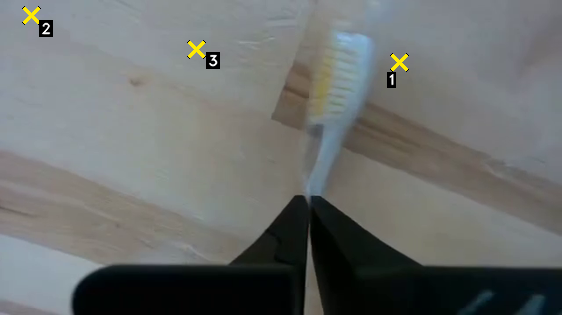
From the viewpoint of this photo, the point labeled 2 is 97 millimetres away.
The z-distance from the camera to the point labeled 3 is 101 millimetres.
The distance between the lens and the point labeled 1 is 103 millimetres.
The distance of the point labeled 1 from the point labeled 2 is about 129 millimetres.
